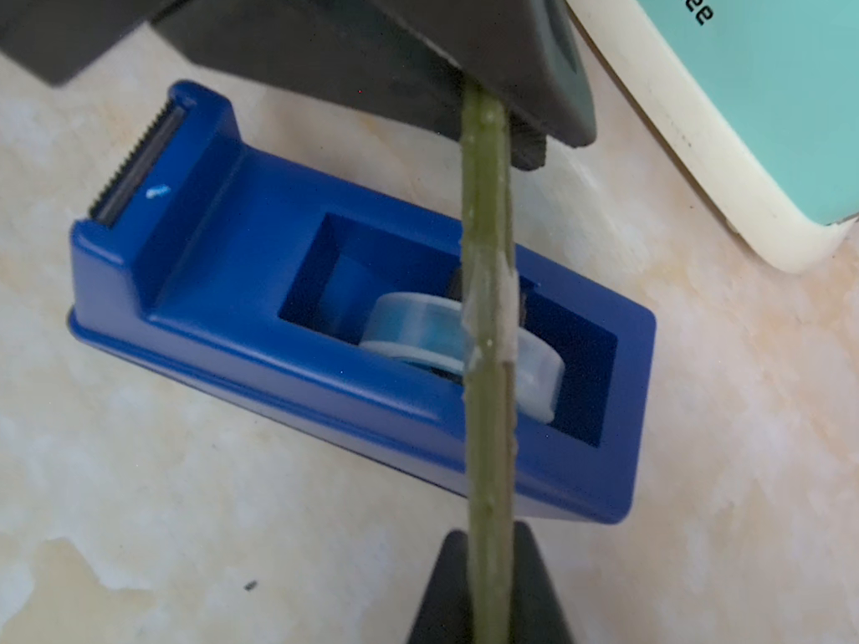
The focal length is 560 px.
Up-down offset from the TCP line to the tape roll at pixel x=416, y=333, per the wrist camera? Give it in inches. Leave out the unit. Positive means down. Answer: -0.3
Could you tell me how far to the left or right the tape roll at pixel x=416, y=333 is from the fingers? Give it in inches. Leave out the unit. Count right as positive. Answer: -0.7
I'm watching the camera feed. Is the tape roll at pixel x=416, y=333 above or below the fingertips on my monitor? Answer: above
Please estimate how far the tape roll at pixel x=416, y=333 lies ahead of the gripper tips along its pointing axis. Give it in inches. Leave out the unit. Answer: 2.0
